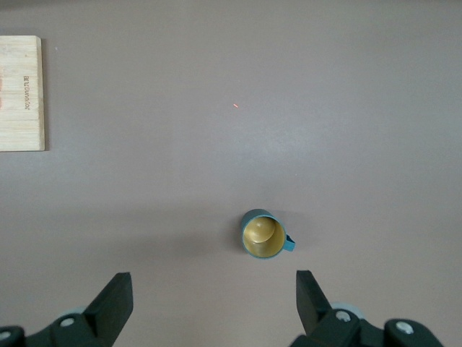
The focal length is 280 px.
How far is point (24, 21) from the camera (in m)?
0.587
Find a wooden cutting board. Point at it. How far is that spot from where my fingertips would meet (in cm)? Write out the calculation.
Where the fingertips would meet: pixel (214, 276), depth ≈ 16.4 cm
Wooden cutting board: pixel (22, 84), depth ≈ 57.9 cm
Forward = object depth - fingertip depth = 57.9 - 16.4 = 41.5 cm
Right of the fingertips ≈ -43.0 cm
Down from the fingertips ≈ -24.7 cm
Straight-line distance = sqrt(forward^2 + right^2 + down^2) = sqrt(41.5^2 + (-43.0)^2 + (-24.7)^2) = 64.7 cm
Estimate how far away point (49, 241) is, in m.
0.603
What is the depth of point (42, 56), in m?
0.589
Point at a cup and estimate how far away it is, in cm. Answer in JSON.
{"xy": [265, 238], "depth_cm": 60.0}
